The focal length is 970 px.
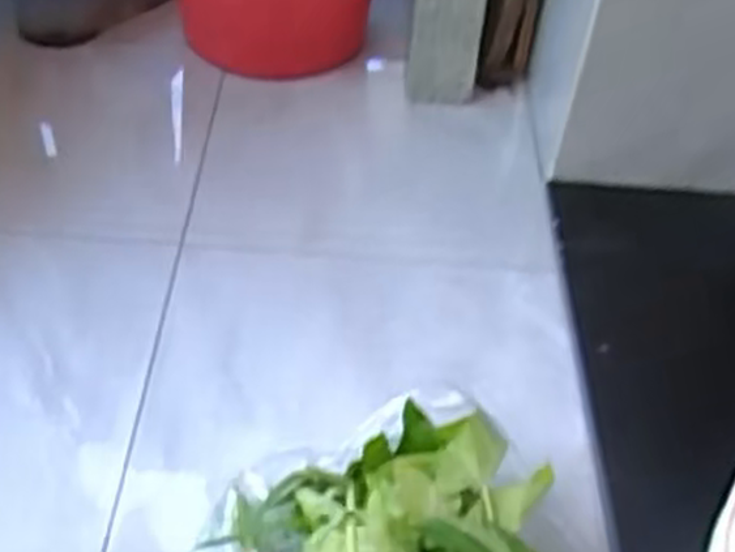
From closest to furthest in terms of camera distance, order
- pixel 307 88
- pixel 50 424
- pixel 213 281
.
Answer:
pixel 50 424, pixel 213 281, pixel 307 88

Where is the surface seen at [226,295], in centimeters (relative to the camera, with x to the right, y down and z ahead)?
(-14.3, 1.9, 96.9)

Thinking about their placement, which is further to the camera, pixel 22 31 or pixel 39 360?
pixel 22 31

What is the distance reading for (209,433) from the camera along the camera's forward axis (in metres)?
0.87

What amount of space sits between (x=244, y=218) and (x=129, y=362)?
0.22 m

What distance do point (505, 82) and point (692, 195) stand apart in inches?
11.16

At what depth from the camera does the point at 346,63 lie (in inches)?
50.93

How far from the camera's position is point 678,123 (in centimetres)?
109.0

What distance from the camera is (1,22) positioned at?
4.256 ft

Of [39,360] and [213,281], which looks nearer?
[39,360]

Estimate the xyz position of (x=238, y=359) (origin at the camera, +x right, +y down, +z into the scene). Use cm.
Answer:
(-12.4, 7.8, 92.1)

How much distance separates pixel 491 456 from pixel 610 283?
0.36 meters

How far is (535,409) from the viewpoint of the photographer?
899 millimetres

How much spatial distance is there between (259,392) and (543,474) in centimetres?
29.1

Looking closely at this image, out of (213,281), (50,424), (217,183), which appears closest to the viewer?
(50,424)

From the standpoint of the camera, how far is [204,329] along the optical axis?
0.94m

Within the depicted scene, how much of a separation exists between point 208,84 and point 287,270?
0.41m

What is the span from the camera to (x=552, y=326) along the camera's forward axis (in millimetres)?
981

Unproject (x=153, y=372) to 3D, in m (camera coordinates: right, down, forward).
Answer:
(-0.200, 0.089, 0.896)

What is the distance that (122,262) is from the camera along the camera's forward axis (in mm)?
1004

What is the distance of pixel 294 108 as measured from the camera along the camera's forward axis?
123.0 cm

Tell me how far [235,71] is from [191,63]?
0.07 metres
